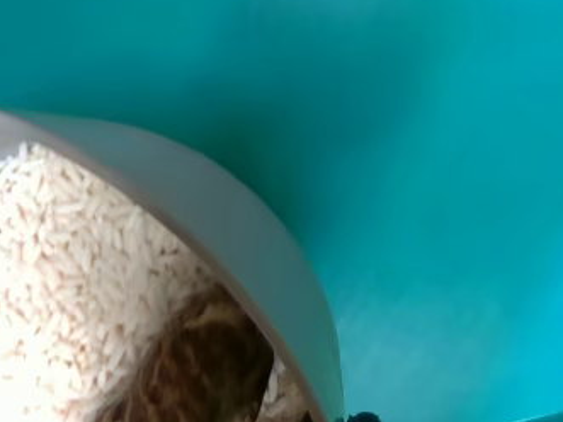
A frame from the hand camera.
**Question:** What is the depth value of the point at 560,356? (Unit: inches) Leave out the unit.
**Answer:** 6.2

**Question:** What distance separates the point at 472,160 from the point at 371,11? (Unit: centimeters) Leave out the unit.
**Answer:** 4.8

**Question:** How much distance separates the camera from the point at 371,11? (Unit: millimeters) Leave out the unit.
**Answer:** 142

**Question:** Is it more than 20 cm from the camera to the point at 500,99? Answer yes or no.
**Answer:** No.

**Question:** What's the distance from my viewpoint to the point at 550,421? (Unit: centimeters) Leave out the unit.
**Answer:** 16.0

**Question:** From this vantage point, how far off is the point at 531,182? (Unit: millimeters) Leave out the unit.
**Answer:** 148

